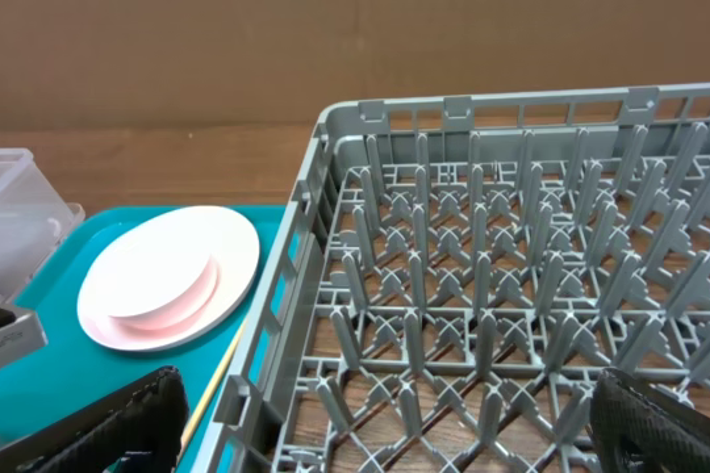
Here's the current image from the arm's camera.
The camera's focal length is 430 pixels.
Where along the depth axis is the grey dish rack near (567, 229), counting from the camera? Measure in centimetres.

42.6 cm.

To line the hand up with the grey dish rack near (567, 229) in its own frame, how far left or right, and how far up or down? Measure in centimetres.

Right 17.8 cm and down 10.1 cm.

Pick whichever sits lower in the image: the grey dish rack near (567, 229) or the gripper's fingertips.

The gripper's fingertips.

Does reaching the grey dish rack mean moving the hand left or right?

Right.

